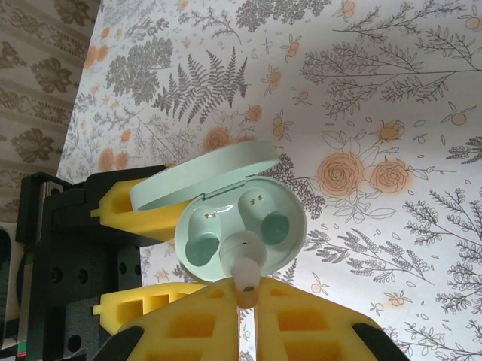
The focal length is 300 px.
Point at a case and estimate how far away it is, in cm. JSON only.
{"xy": [279, 218], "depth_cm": 11.8}
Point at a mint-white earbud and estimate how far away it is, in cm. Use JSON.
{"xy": [245, 259], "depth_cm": 8.9}
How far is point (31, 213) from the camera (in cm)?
13.9
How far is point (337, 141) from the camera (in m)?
0.270
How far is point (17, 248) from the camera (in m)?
0.133
